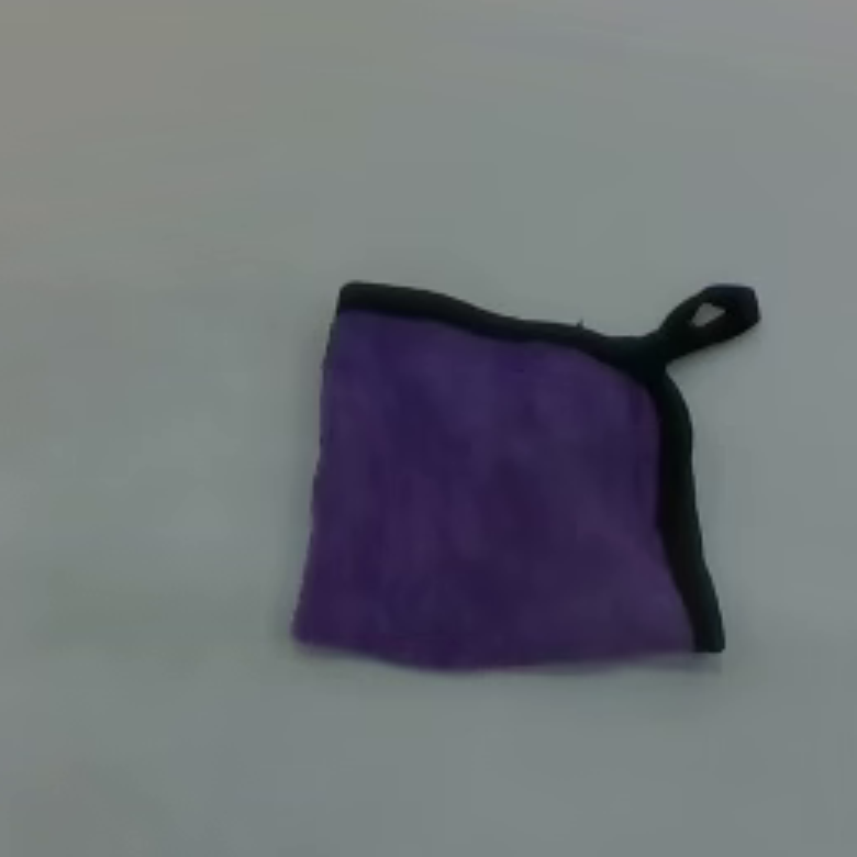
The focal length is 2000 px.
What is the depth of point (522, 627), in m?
0.55
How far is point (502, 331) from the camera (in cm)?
59.3
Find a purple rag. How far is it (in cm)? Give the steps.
Location: (505, 505)
Endpoints: (319, 475), (691, 478)
Size in the image = sqrt((691 - 319)^2 + (478 - 475)^2) = 372 px
Real size ≈ 10.6 cm
Depth = focal length * real size / size in the image = 2000 * 10.6 / 372 = 57.0 cm
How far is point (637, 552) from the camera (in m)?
0.55
